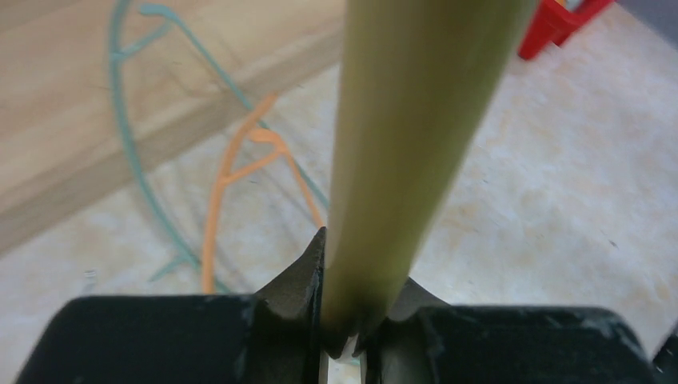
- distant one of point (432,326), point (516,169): point (516,169)
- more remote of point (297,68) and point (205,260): point (297,68)
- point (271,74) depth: 326mm
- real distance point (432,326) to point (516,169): 369mm
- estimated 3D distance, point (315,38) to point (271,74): 56mm
